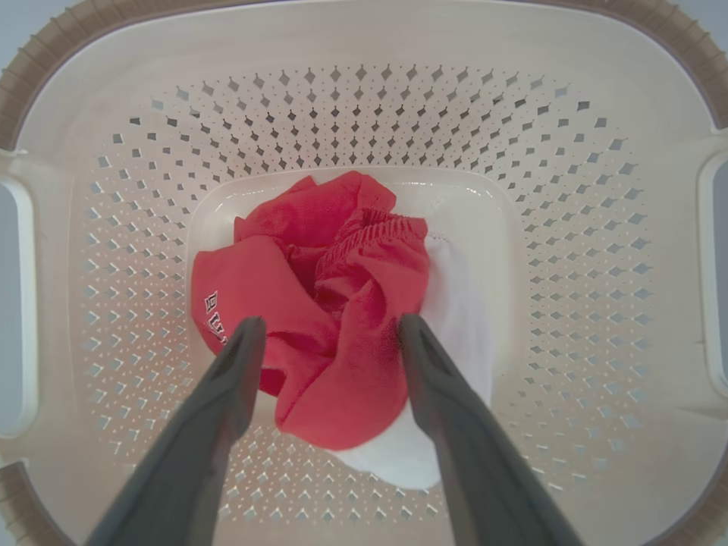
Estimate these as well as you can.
<question>Please report the distance between the lens and pixel <272, 469>. (Unit: centimeters) Reply in plain English.</question>
<answer>Close to 19.8 cm.</answer>
<question>What depth does the camera see pixel <537, 455> at (centimeters)? Reply in plain English.</question>
<answer>Its depth is about 18.9 cm.</answer>
<question>Tell me which of pixel <695, 318> and pixel <487, 89> sits nearer to the lens. Reply in plain English.</question>
<answer>Pixel <695, 318>, it seems.</answer>
<question>Note to self: check how much farther pixel <561, 208> is from the camera than pixel <650, 176>. (Unit: centimeters) Reply in plain English.</question>
<answer>Close to 4.1 cm.</answer>
<question>Please tell me the depth of pixel <5, 122> as seen from the camera. (Unit: centimeters) Reply in plain English.</question>
<answer>Depth: 12.8 cm.</answer>
<question>I'm wondering how far pixel <650, 176> is from pixel <5, 122>. (Unit: centimeters) Reply in plain English.</question>
<answer>About 25.6 cm apart.</answer>
